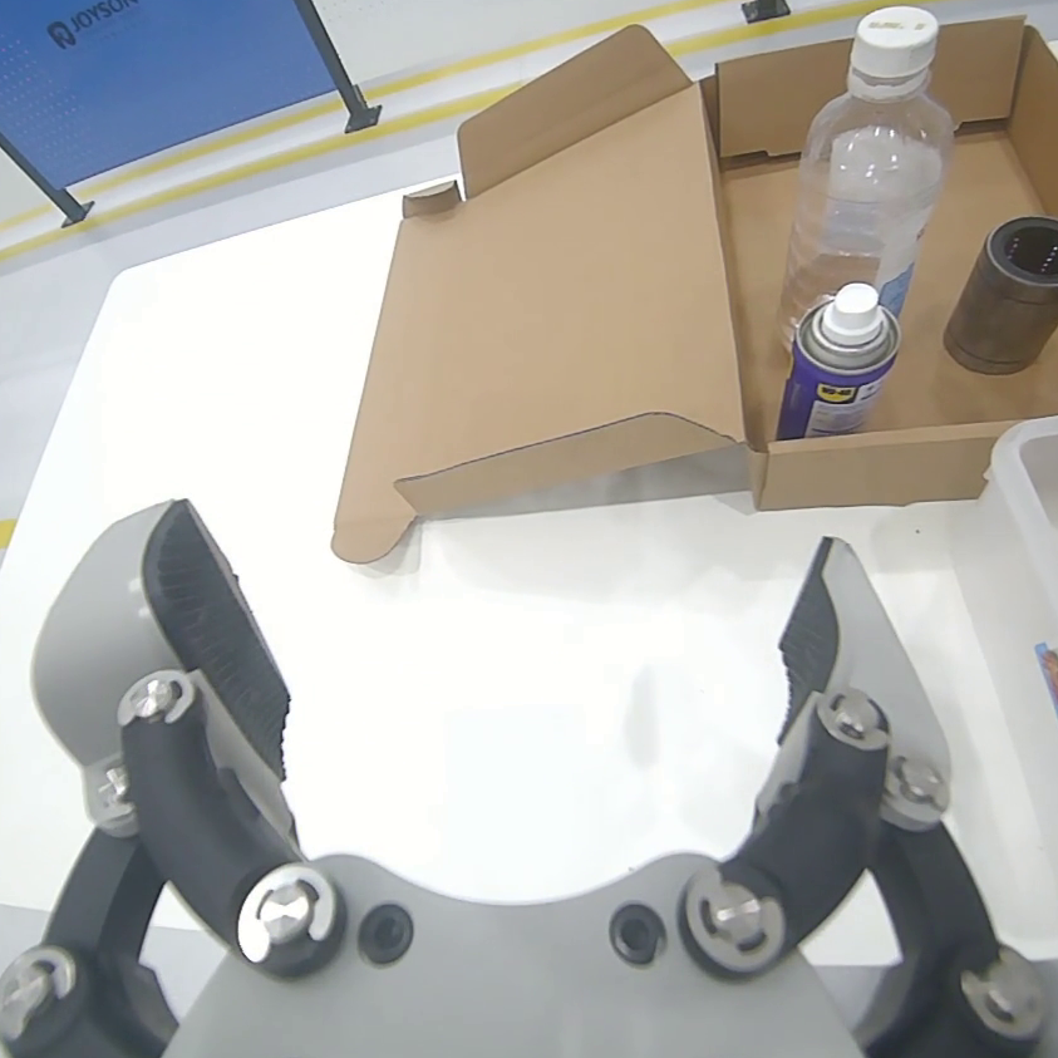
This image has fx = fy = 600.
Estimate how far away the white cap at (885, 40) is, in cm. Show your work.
Real span ≈ 3.0 cm
Opposite edges: (854, 36), (935, 48)
Apparent span = sqrt((935 - 854)^2 + (48 - 36)^2) = 82 px
Distance from the camera = focal length * real span / apparent span = 600 * 3.0 / 82 = 22.0 cm
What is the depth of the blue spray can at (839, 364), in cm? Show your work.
Real span ≈ 4.0 cm
Opposite edges: (792, 355), (885, 374)
Apparent span = sqrt((885 - 792)^2 + (374 - 355)^2) = 95 px
Distance from the camera = focal length * real span / apparent span = 600 * 4.0 / 95 = 25.3 cm
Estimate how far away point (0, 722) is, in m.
0.43
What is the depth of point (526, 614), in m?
0.35
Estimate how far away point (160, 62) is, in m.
2.14
